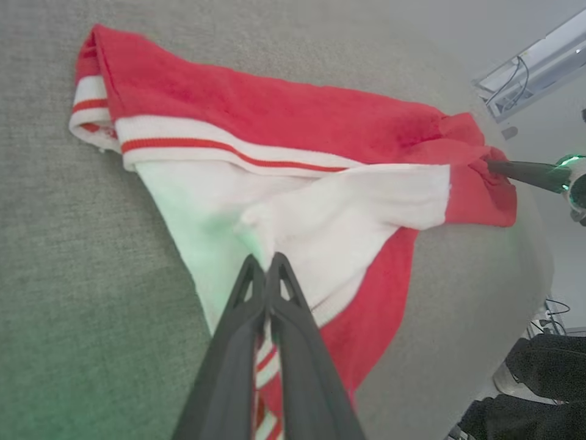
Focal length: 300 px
Input: in the picture how much farther away pixel [352, 69] is than pixel [4, 261]
[m] Number only.
Output: 0.173
Input: distance from camera to pixel [63, 48]? [m] Number only.
Output: 0.126
Input: At what distance from the camera does pixel [104, 264] appear? [m] Number only.
Output: 0.109
Input: Depth of pixel [51, 48] from the viewer? [m] Number only.
Output: 0.123
Input: Say whether pixel [143, 187] is located less than 0.057 metres from the camera that shot this. Answer yes or no.
Output: no
Input: Depth to pixel [161, 341], please. [m] Number only.
Output: 0.113
